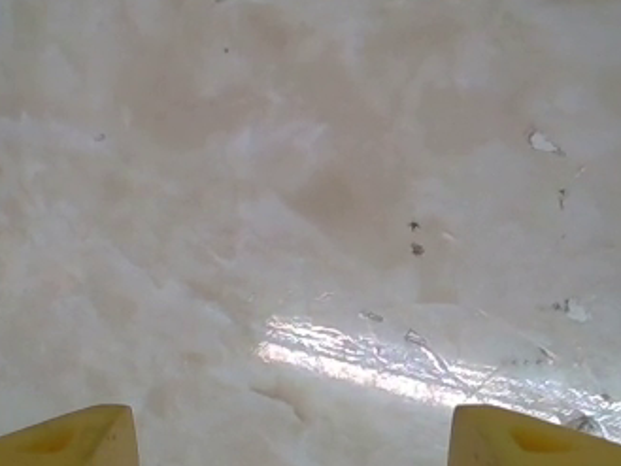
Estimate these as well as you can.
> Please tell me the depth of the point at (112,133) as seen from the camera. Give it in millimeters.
308 mm.
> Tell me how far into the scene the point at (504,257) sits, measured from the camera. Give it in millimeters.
247 mm.
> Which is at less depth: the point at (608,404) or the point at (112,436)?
The point at (112,436).
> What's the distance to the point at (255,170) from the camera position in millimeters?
281 mm.
